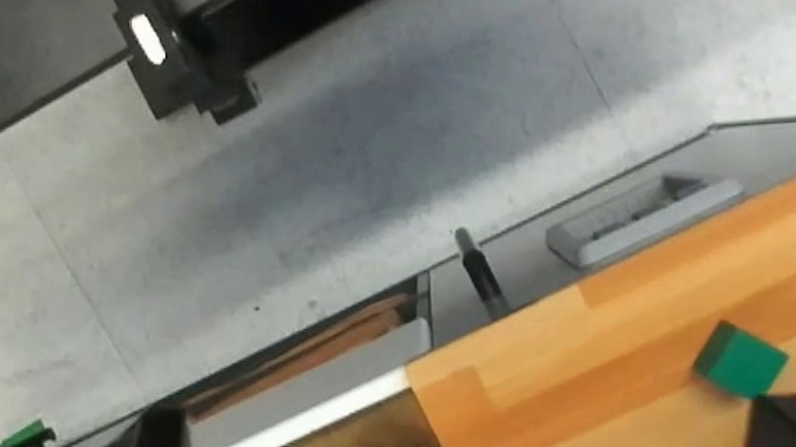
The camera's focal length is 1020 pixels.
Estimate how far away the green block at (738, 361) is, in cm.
52.3
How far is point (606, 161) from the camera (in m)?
1.059
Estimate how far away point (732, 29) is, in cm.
102.4
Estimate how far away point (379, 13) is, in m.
1.083
